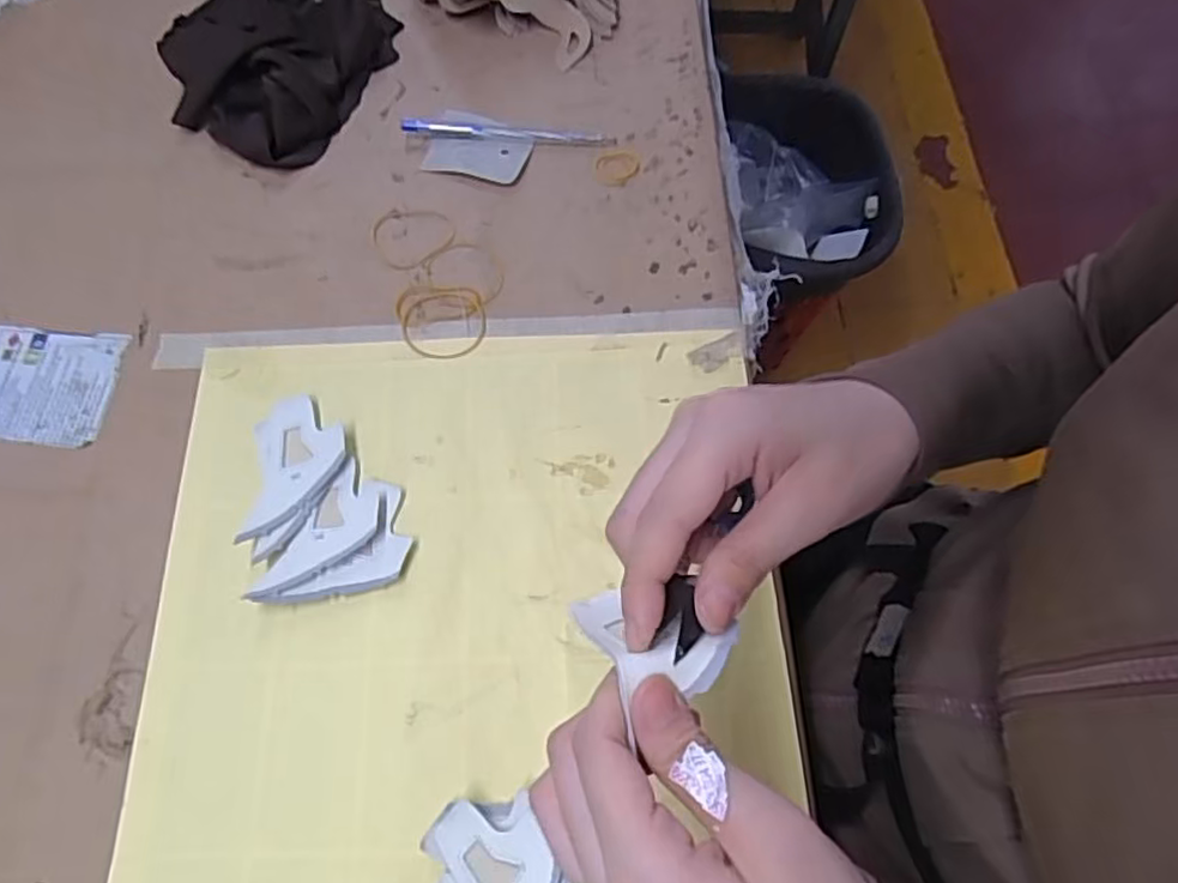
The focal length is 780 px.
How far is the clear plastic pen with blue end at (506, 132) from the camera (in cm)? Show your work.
Edge pixels: (401, 125), (613, 141)
True size ≈ 14.1 cm
Size in the image = √((613 - 401)² + (141 - 125)²) = 213 px
Distance from the camera = focal length · true size / size in the image = 780 · 14.1 / 213 = 51.6 cm
